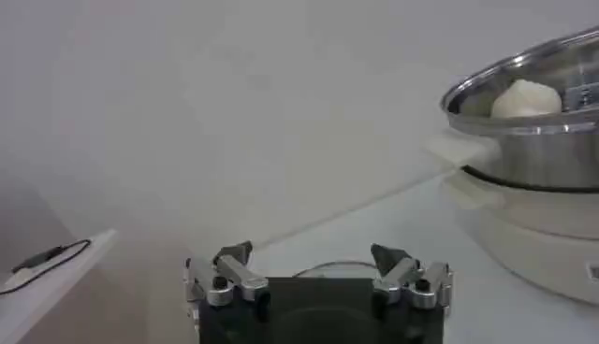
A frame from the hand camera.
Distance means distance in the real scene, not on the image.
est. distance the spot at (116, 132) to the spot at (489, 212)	26.0 in
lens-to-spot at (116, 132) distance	24.5 in
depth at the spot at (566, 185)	10.3 in
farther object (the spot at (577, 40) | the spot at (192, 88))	The spot at (192, 88)
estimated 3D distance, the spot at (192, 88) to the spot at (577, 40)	23.8 in
